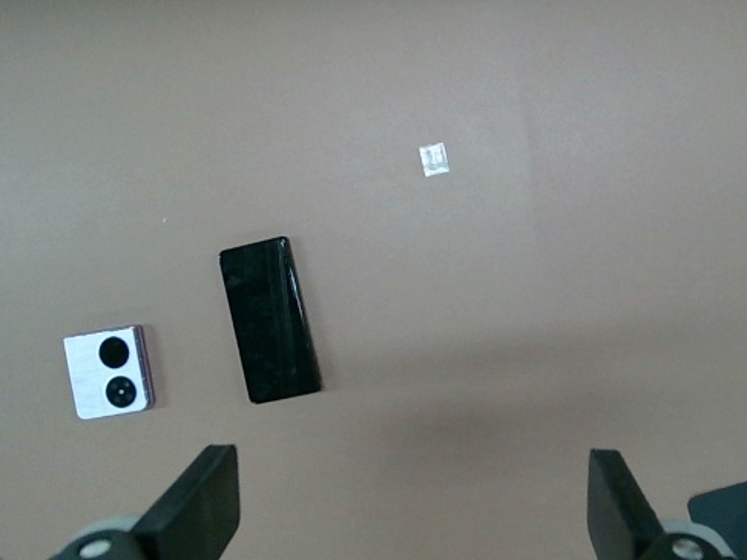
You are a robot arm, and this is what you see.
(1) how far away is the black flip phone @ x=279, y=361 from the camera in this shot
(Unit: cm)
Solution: The black flip phone @ x=279, y=361 sits about 58.7 cm away.
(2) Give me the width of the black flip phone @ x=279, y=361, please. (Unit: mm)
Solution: Close to 72 mm.
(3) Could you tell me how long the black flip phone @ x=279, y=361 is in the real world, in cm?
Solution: 15.5 cm end to end.
